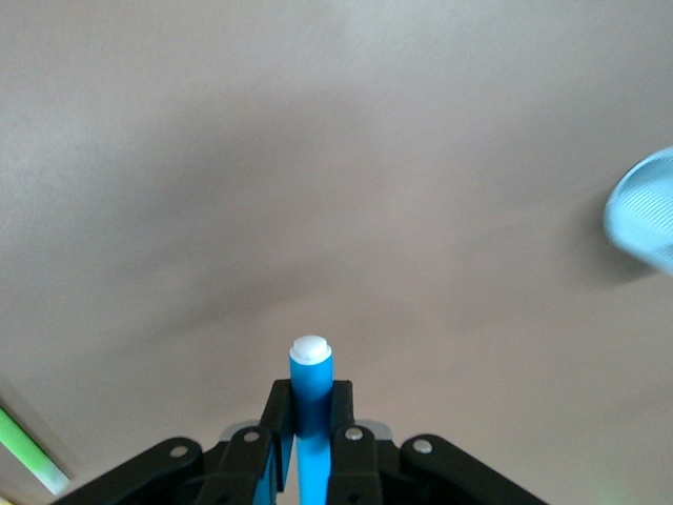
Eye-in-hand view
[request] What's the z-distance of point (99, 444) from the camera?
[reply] 38.5 centimetres
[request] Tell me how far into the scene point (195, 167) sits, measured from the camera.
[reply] 28.5 centimetres
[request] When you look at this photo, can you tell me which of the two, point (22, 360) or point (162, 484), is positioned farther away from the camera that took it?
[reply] Point (22, 360)
